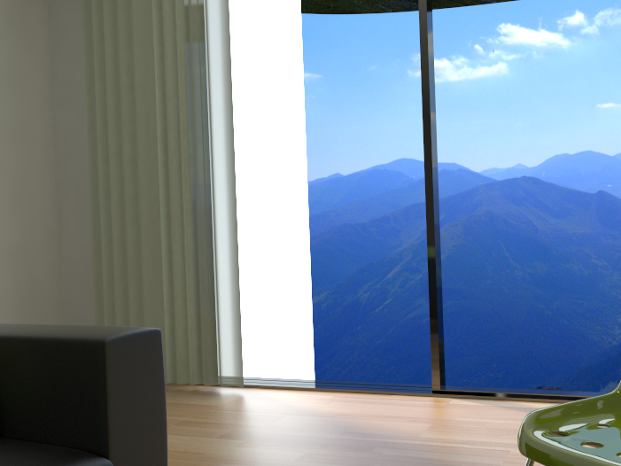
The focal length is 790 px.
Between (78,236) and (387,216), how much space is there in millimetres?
5829

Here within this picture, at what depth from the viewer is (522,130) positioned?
387 inches

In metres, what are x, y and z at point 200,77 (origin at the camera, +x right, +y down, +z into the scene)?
(-0.61, -0.87, 4.41)

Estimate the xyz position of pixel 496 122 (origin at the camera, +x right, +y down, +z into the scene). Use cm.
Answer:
(236, -140, 992)

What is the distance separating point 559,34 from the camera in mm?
9645

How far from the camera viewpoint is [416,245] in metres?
10.2

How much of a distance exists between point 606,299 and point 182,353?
6.60m

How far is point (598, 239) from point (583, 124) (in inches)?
56.0

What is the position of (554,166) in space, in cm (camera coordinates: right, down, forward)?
(303, -82, 969)

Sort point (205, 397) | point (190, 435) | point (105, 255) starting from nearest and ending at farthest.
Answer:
1. point (190, 435)
2. point (205, 397)
3. point (105, 255)

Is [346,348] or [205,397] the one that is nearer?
[205,397]

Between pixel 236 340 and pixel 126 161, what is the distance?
1241 mm

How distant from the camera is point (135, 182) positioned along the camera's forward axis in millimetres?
4618

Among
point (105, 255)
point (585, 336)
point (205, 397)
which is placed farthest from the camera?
point (585, 336)

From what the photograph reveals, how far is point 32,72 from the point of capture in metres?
4.86

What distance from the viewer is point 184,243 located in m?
4.44

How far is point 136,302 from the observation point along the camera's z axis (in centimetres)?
461

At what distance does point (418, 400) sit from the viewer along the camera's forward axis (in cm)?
391

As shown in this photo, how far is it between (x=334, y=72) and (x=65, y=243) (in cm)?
594

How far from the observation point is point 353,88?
402 inches

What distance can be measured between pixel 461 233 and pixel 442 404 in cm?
644

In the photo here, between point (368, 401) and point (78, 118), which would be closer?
point (368, 401)
